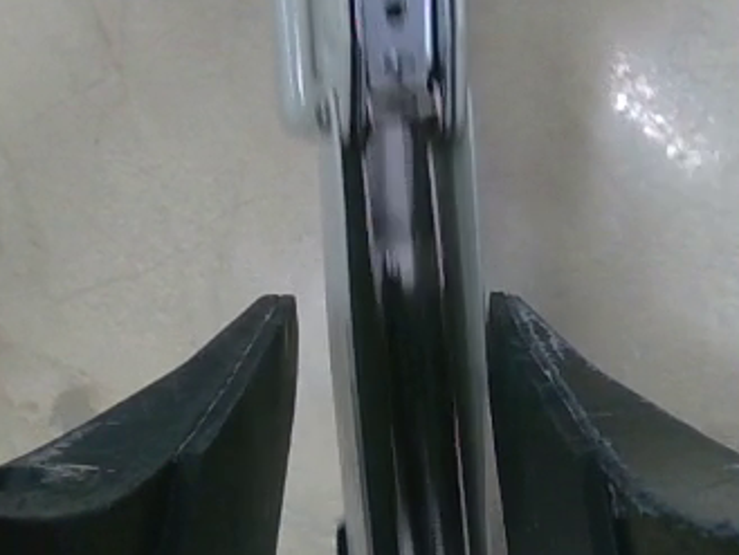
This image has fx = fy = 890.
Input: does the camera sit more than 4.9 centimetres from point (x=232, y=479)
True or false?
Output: True
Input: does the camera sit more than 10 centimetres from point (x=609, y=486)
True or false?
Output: False
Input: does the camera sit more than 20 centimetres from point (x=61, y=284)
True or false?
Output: True
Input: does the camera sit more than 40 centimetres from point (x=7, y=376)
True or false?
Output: False
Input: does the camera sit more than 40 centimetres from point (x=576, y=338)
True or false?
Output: False
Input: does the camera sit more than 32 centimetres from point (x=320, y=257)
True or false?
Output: False
